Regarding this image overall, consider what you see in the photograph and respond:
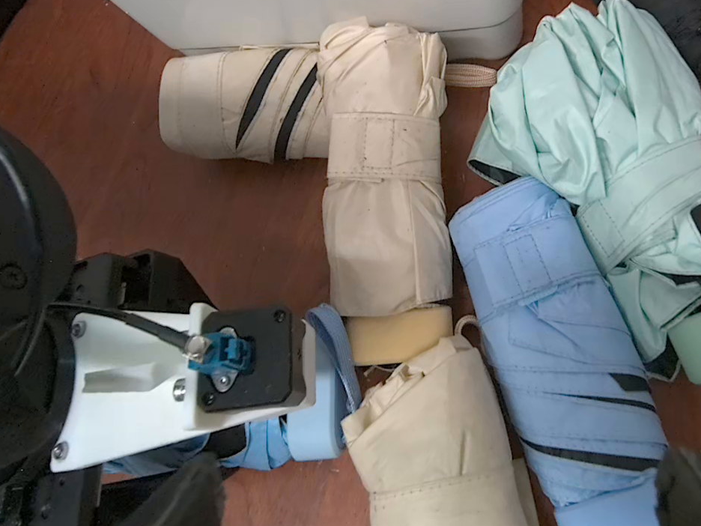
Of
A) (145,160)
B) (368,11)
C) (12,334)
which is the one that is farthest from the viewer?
(145,160)

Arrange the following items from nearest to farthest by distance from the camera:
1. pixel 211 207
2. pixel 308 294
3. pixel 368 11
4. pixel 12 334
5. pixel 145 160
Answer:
1. pixel 12 334
2. pixel 368 11
3. pixel 308 294
4. pixel 211 207
5. pixel 145 160

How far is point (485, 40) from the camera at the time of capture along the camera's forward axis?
276mm

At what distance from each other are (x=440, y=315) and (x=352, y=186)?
73 millimetres

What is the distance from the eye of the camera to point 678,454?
0.089 m

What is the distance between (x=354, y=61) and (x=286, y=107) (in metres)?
0.075

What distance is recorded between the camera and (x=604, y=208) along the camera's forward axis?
0.211 metres

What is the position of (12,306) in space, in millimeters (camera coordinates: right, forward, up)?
(-84, 150, -9)

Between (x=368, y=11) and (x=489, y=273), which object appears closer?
(x=489, y=273)

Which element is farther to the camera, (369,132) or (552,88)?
(369,132)

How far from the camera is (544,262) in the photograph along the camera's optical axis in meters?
0.216

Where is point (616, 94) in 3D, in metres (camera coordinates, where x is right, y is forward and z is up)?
(0.118, 0.201, 0.070)

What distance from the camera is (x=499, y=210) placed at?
0.230m

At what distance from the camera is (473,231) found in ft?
0.771

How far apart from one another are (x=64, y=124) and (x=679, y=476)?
487mm

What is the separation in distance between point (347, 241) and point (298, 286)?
0.076m

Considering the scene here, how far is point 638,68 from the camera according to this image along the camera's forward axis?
19.8 centimetres

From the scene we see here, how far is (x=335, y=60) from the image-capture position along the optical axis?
0.256m

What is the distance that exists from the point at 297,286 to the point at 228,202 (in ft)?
0.272

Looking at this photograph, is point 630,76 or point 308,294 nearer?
point 630,76

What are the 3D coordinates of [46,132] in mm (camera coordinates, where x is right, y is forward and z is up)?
(-243, 459, 104)

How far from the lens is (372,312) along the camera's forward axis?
24.4 cm

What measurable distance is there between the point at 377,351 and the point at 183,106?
19.5 cm
